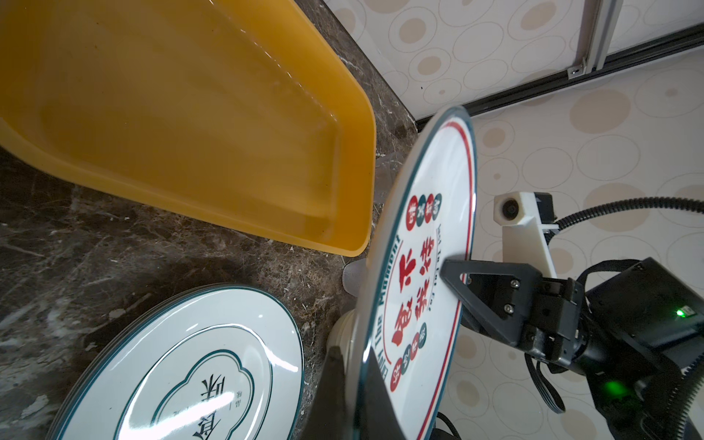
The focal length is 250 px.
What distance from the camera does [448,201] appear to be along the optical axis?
0.535 ft

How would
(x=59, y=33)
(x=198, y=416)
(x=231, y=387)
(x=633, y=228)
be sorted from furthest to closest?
(x=633, y=228), (x=231, y=387), (x=198, y=416), (x=59, y=33)

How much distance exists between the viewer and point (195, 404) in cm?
21.6

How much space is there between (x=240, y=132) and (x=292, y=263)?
16.7 cm

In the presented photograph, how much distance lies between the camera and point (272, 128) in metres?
0.322

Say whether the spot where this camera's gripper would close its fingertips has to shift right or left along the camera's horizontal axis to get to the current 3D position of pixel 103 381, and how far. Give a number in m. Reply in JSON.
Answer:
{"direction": "left", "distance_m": 0.162}

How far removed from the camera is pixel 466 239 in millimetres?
219

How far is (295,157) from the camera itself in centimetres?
35.3

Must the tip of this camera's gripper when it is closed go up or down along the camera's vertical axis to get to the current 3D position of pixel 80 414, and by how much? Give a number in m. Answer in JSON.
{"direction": "down", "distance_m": 0.063}

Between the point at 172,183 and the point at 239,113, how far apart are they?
0.108m

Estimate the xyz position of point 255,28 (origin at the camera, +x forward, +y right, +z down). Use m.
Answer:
(0.294, -0.111, -0.214)

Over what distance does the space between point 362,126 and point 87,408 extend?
412mm

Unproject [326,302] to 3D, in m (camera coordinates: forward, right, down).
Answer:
(0.386, -0.035, 0.120)

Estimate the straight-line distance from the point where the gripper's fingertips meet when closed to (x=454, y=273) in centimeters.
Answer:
14.4

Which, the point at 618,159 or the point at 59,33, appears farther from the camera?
the point at 618,159

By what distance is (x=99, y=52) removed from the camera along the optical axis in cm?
19.1

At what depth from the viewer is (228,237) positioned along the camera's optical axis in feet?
0.885

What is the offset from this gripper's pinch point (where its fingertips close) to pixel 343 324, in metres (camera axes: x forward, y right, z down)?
(0.252, -0.006, 0.086)

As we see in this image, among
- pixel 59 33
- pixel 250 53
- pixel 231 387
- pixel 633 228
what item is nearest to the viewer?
pixel 59 33

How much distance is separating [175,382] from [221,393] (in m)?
0.046

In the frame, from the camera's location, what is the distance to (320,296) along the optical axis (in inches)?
14.79

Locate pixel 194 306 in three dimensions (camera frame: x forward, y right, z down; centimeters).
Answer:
(20.8, -13.0, 6.8)

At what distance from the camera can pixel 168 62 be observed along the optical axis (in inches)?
8.95

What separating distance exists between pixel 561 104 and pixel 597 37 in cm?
16.0

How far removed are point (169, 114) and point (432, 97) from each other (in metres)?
0.711

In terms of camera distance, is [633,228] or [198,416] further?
[633,228]
